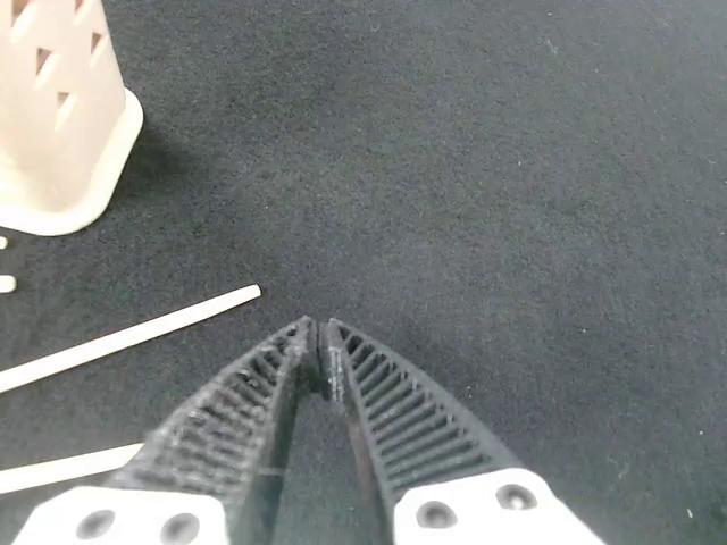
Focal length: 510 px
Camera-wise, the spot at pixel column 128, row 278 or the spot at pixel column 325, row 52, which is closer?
The spot at pixel column 128, row 278, by the look of it.

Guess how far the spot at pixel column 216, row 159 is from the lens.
Its depth is about 0.21m.

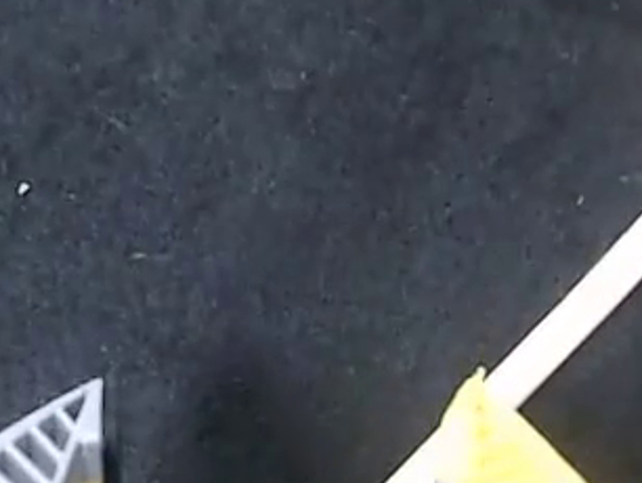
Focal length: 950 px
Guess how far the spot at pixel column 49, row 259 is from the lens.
Its depth is about 0.14m.

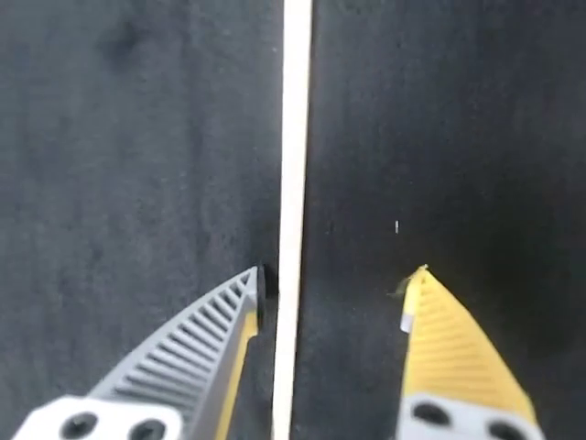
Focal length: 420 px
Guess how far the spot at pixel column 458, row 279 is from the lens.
Its depth is about 0.12m.

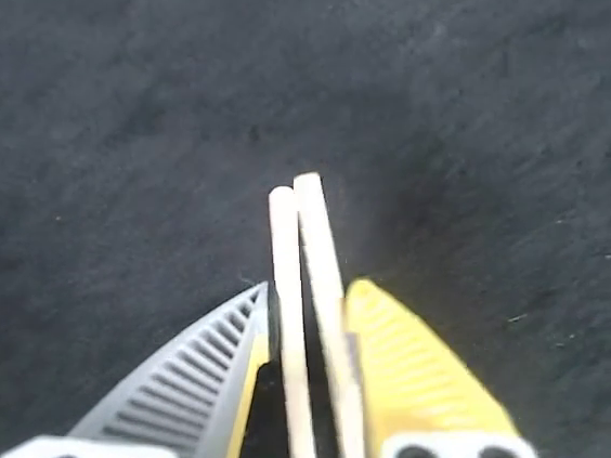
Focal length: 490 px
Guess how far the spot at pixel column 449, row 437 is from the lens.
Its depth is about 0.08m.

